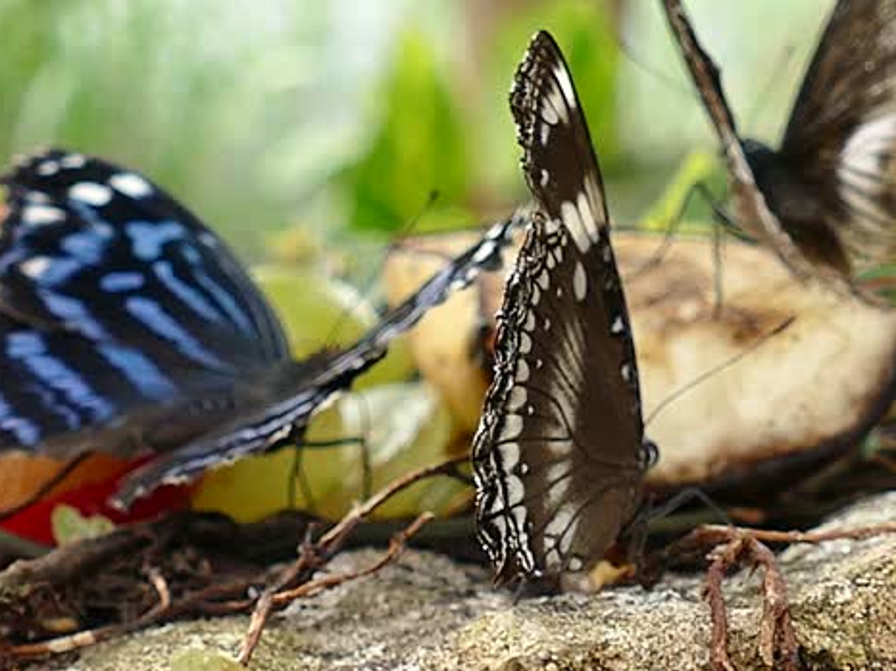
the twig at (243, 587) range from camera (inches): 11.1
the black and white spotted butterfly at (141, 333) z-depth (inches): 12.5
